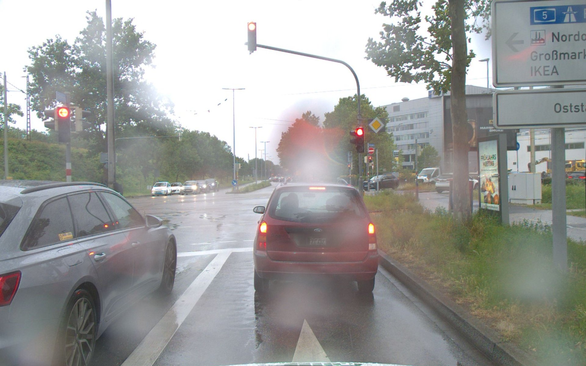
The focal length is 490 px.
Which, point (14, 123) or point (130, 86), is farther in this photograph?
point (130, 86)

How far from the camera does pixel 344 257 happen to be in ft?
19.9

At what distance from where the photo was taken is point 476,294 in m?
7.05

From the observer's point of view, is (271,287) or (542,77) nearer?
(271,287)

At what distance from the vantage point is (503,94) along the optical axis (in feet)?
22.2

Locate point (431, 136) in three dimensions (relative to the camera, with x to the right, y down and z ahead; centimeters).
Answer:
(195, -60, 718)

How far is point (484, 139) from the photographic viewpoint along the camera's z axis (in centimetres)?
705

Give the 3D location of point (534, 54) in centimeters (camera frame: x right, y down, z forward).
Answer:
(324, -163, 674)

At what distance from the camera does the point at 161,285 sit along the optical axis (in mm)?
5910

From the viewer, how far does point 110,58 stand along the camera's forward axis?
48.7ft

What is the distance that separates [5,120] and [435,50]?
48.8m

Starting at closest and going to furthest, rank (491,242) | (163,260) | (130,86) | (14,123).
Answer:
1. (163,260)
2. (491,242)
3. (14,123)
4. (130,86)

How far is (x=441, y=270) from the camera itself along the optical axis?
7403mm

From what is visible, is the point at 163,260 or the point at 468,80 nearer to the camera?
the point at 163,260

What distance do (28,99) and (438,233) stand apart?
64.7 meters

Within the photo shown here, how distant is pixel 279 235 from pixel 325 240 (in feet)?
1.87

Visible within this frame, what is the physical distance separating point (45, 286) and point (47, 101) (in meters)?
64.6

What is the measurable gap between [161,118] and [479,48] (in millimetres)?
62272

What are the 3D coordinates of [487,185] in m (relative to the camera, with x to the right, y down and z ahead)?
(2.71, 0.08, 7.02)

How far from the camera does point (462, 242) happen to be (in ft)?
28.2

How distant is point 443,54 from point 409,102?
782mm

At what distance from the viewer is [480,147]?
707 cm

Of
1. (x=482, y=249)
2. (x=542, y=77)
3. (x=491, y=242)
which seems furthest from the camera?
(x=491, y=242)
